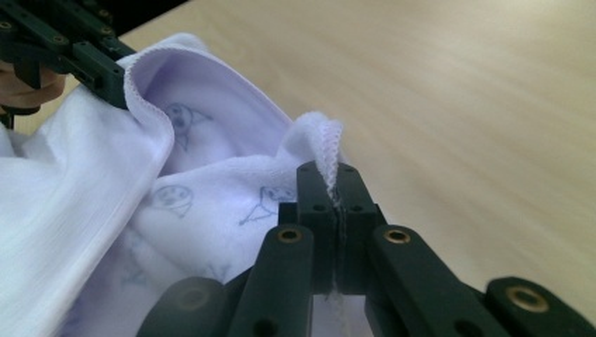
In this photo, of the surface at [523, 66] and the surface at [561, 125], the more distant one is the surface at [523, 66].
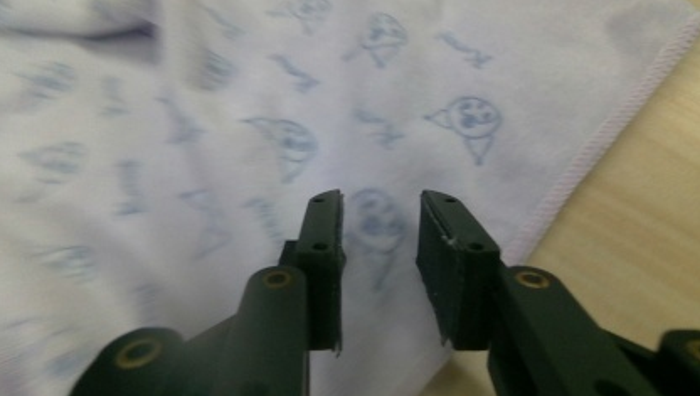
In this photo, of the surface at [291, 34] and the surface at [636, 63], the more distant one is the surface at [291, 34].
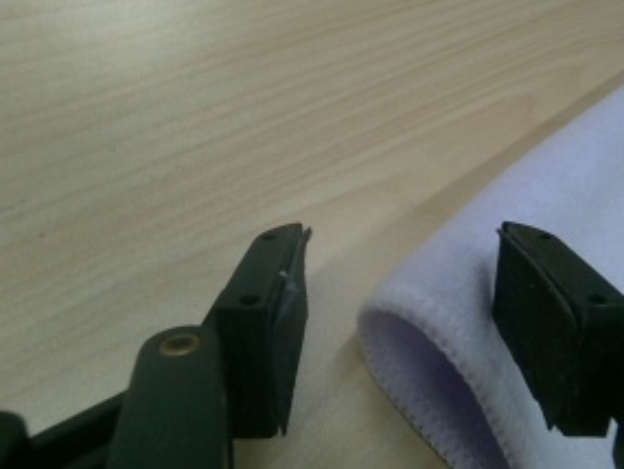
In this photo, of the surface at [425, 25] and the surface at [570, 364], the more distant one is the surface at [425, 25].
